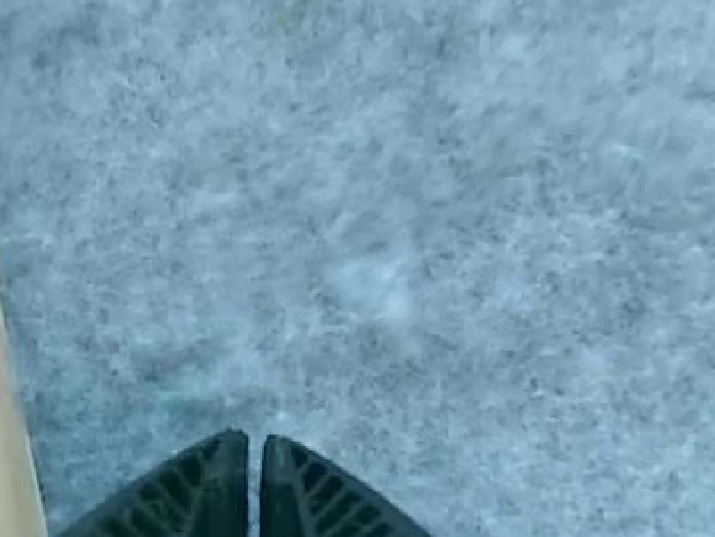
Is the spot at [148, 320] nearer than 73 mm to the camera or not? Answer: No.
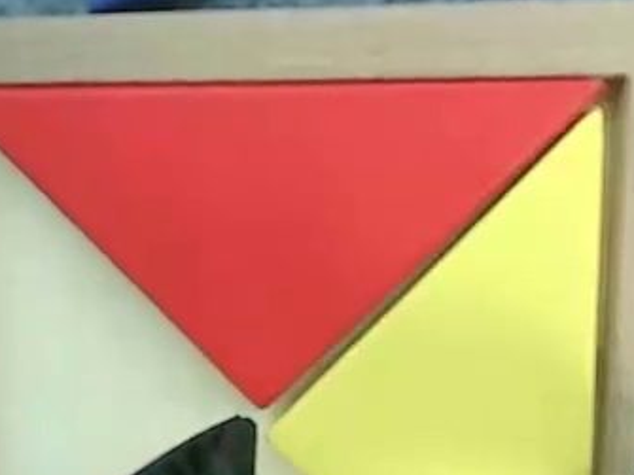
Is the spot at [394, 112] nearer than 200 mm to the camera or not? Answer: Yes.
